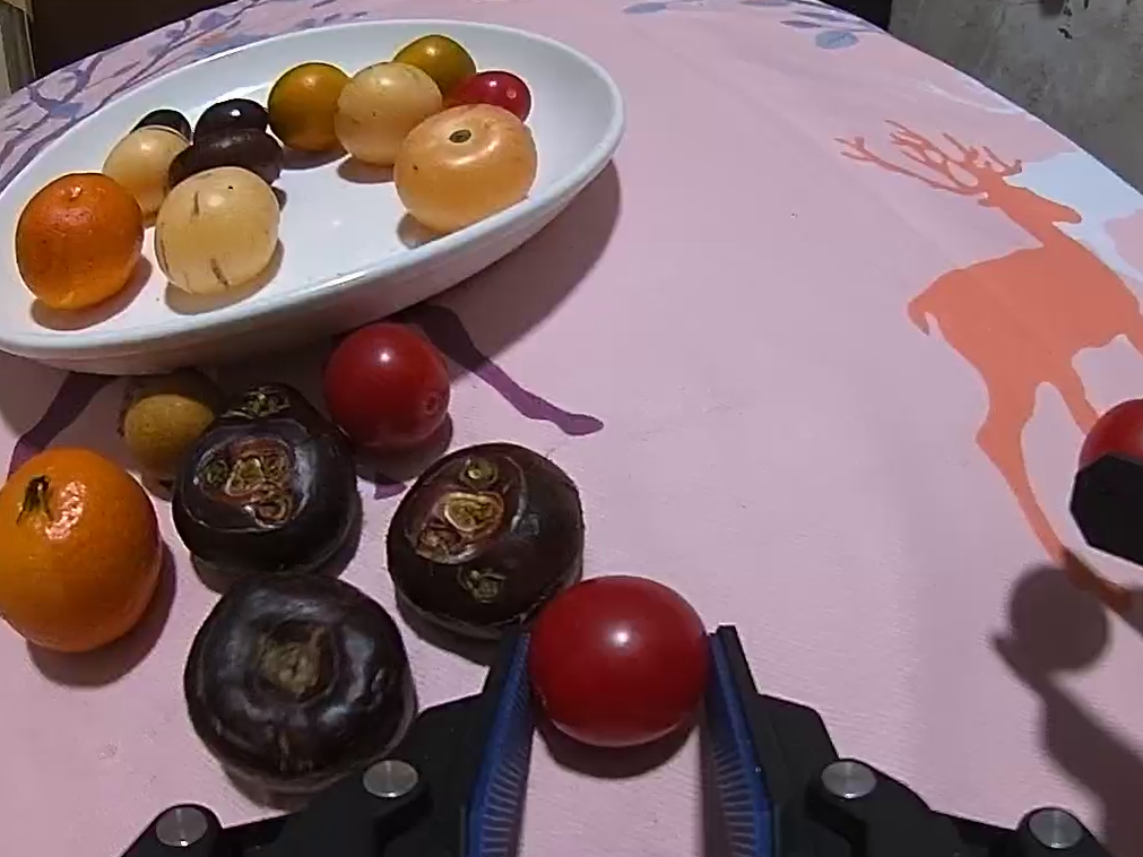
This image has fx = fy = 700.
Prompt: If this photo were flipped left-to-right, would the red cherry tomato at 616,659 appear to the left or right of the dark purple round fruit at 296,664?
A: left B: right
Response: A

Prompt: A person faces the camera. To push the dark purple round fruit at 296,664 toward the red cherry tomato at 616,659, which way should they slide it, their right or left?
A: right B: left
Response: B

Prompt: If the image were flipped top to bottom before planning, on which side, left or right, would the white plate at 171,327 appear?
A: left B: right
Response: A

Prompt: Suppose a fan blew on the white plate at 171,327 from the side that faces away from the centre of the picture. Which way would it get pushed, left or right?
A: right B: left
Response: A

